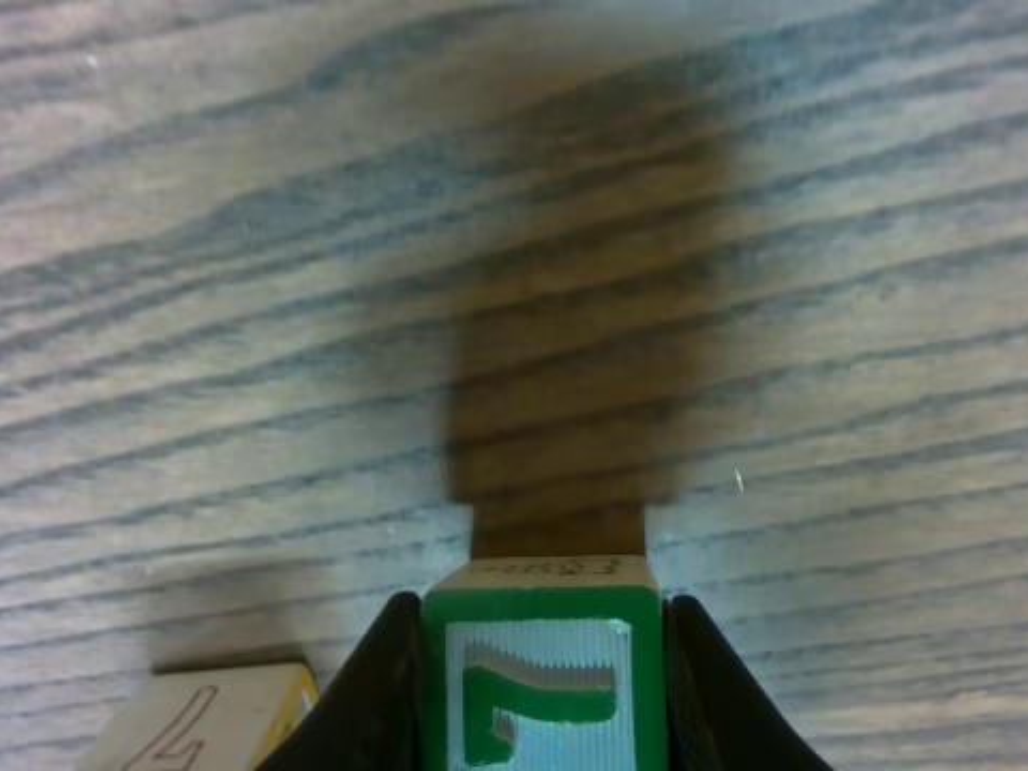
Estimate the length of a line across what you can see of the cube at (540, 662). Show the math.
Actual size ≈ 2.7 cm
Edges: (425, 662), (660, 662)
Size in the image = 660 - 425 = 235 px
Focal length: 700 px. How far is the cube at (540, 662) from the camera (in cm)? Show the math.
Depth = focal length · actual size / size in the image = 700 · 2.7 / 235 = 8.0 cm
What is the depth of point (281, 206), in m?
0.096
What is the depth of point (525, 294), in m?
0.099
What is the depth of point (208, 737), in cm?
11.0
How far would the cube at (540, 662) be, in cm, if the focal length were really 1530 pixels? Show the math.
Depth = focal length · actual size / size in the image = 1530 · 2.7 / 235 = 17.6 cm
